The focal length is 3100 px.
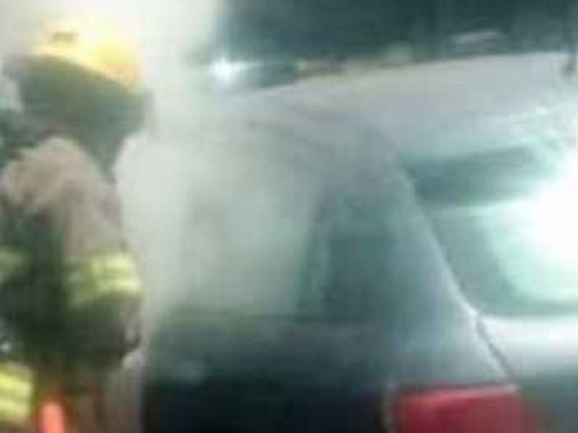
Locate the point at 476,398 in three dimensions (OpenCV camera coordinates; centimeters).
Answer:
(38, 37, 635)

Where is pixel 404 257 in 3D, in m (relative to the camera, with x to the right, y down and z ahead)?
(0.25, 0.09, 6.65)

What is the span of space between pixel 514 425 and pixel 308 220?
935 millimetres

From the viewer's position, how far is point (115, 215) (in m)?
6.93

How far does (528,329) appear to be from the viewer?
647 cm

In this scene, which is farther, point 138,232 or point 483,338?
point 138,232

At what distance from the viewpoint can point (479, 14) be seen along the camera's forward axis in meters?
22.0

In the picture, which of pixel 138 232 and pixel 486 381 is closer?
pixel 486 381

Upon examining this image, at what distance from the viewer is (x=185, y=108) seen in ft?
26.9

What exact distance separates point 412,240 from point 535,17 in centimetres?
1221

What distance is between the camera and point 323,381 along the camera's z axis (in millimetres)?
6693

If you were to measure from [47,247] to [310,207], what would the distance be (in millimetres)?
627

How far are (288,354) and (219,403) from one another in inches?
14.7

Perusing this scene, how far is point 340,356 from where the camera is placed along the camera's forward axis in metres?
6.68

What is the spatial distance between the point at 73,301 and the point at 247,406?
517 mm

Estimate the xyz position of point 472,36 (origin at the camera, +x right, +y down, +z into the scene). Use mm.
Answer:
(1142, -1122, 19320)

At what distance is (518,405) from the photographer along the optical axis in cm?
635

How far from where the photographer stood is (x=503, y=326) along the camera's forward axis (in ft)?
21.2

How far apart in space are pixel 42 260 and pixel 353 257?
69 cm

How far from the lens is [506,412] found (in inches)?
250
